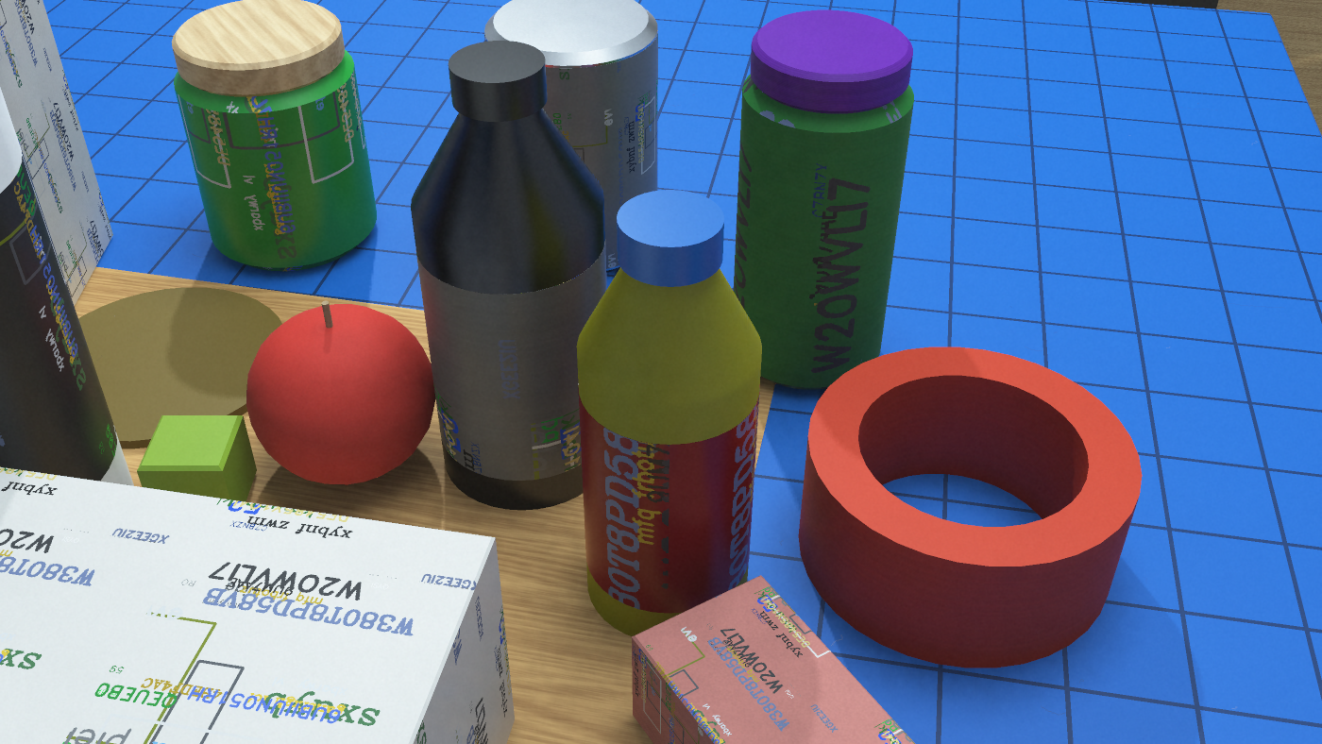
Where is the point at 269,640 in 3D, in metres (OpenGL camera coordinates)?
(-0.099, -0.068, -0.335)

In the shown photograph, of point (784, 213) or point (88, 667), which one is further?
point (784, 213)

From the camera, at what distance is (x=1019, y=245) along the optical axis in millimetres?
629

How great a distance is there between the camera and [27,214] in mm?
389

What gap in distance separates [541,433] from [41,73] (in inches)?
10.92

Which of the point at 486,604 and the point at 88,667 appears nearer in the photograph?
the point at 88,667

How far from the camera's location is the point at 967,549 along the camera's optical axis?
1.339ft

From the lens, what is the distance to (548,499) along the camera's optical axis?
48.7 cm

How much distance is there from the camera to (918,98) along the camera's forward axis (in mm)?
746

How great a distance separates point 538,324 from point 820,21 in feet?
0.521

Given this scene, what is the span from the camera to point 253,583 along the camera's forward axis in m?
0.350

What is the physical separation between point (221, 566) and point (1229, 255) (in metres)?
0.481

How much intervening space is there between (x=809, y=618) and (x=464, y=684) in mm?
142

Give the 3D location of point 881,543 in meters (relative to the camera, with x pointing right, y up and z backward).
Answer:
(0.069, -0.054, -0.415)

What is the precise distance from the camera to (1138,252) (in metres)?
0.625

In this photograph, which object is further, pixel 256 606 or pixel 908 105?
pixel 908 105

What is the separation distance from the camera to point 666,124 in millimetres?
722
